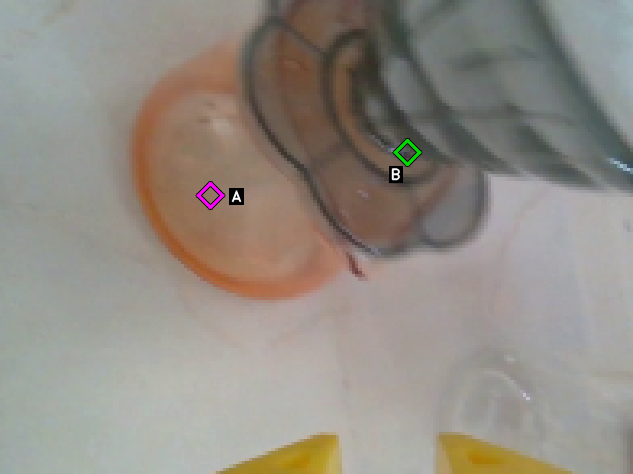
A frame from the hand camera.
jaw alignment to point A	left 7 centimeters / up 1 centimeter
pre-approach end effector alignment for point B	right 1 centimeter / up 4 centimeters
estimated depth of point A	20 centimeters
